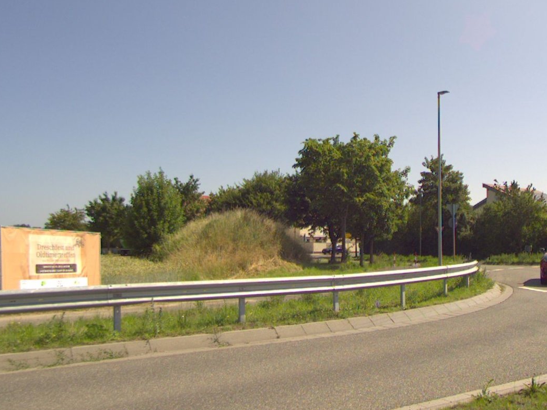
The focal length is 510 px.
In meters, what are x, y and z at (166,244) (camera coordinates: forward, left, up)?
(36.13, 7.34, -2.67)

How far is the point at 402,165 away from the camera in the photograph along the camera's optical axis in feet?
114

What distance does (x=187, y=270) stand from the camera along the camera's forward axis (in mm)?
19615

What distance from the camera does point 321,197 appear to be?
29.5 meters

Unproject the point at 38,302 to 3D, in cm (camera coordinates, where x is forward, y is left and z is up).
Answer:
(717, 315, -127)

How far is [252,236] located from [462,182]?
37.6 meters

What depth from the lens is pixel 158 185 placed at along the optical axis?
43.5 meters

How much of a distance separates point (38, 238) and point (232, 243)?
12.1 m

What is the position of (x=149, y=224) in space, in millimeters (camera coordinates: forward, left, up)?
(43003, 10045, -1559)

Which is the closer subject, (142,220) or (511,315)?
(511,315)

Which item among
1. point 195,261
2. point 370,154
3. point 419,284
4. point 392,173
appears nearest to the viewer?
point 419,284

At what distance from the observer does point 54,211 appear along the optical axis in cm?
7232

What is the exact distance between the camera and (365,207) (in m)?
30.6

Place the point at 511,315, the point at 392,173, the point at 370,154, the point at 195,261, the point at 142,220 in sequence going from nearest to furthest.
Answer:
the point at 511,315 → the point at 195,261 → the point at 370,154 → the point at 392,173 → the point at 142,220

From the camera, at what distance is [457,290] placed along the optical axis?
12.0m

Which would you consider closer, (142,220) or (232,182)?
(142,220)

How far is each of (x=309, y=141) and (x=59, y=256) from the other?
59.1 feet

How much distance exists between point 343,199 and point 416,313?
19173 mm

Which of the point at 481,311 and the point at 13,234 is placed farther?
the point at 13,234

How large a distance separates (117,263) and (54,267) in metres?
6.43

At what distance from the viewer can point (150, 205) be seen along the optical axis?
142 feet

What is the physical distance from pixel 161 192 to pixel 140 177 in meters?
2.09

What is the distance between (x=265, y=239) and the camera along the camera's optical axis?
88.1 feet
